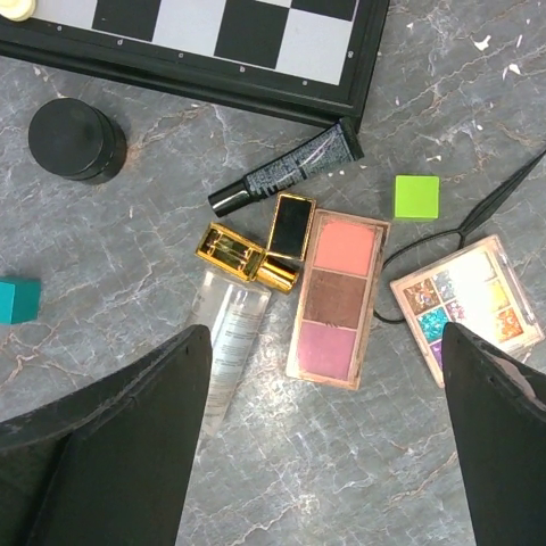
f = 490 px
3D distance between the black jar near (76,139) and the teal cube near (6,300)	105 millimeters
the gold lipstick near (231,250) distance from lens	289 millimeters
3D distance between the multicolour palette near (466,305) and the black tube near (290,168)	135 millimeters
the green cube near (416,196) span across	26 millimeters
